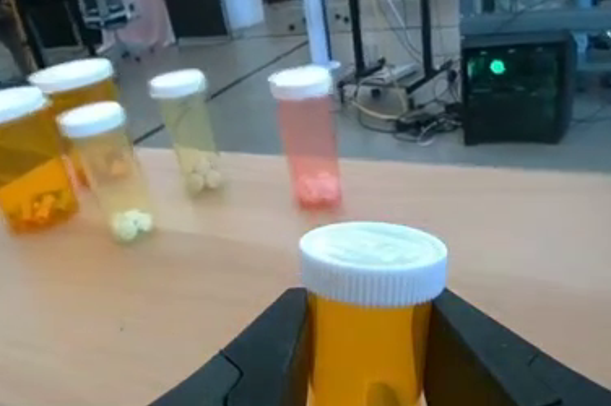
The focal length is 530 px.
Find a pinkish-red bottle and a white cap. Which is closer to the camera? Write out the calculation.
Pinkish-red bottle: pixel (299, 85), depth ≈ 22.6 cm
White cap: pixel (372, 260), depth ≈ 9.2 cm
Compare the depths: 9.2 < 22.6
Answer: white cap
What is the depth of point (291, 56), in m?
4.563
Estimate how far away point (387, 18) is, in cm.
404.3
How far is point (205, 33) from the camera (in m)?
5.566
